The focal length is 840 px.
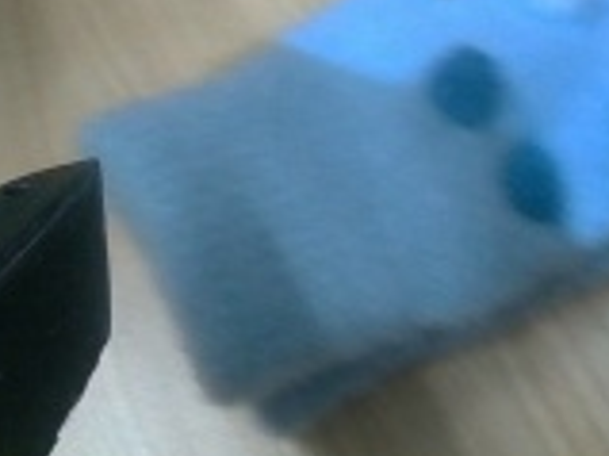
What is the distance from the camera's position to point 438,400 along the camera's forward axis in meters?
0.14

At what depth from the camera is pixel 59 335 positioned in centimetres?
8.5

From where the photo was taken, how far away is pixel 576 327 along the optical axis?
14.5 cm

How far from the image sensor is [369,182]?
0.14 metres

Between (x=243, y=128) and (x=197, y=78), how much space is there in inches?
1.73

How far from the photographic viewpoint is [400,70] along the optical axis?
5.91 inches

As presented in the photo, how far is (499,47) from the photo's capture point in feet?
0.49

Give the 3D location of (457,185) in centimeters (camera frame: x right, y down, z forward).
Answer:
(2.6, -0.7, 14.1)

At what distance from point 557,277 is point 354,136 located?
0.139 ft

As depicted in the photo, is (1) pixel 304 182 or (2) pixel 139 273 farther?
(2) pixel 139 273

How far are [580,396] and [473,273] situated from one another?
0.03m

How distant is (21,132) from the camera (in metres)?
0.19

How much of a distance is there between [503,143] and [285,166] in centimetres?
3.8

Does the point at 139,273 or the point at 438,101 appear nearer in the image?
the point at 438,101

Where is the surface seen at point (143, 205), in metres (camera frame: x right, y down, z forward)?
(-0.025, -0.004, 0.133)

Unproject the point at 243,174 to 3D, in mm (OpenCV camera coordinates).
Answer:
(-10, -9, 139)

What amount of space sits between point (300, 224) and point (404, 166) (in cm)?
2.1

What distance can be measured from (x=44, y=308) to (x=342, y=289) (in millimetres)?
62

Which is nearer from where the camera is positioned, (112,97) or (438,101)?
(438,101)

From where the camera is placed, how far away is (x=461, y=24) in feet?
0.50

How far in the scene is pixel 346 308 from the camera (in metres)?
0.13
